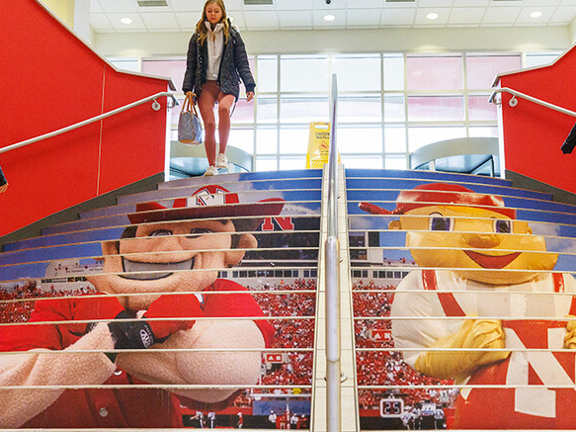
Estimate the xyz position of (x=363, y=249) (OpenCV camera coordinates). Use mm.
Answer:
(436, 195, 3662)

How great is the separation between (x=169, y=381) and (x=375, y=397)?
2.65 feet

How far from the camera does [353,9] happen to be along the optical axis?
493 inches

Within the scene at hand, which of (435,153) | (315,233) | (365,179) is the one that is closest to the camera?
(315,233)

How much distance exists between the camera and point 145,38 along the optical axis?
13643mm

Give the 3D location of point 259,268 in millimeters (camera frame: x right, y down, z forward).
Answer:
(-154, 286, 3454)

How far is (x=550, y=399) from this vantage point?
2324 mm

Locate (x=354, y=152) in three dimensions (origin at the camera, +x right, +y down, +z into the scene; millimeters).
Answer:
(1442, -1367, 13787)

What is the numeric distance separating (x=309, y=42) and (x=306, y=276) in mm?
10799

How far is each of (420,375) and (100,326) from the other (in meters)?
1.40

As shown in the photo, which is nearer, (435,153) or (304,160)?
(435,153)

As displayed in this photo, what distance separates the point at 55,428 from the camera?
90.6 inches

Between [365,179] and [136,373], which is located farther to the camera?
[365,179]

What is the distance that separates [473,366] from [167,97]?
4942 millimetres

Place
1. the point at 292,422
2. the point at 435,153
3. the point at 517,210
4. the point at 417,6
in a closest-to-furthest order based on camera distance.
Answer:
the point at 292,422
the point at 517,210
the point at 435,153
the point at 417,6

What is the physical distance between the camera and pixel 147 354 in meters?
2.57

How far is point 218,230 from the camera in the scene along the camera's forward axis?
4.17 meters

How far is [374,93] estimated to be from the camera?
1376cm

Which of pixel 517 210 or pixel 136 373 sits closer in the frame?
pixel 136 373

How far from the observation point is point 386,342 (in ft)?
8.97

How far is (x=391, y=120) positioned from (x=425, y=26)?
6.70ft

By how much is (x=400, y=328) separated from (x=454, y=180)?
3.08 meters

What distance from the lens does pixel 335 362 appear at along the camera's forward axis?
5.31 feet
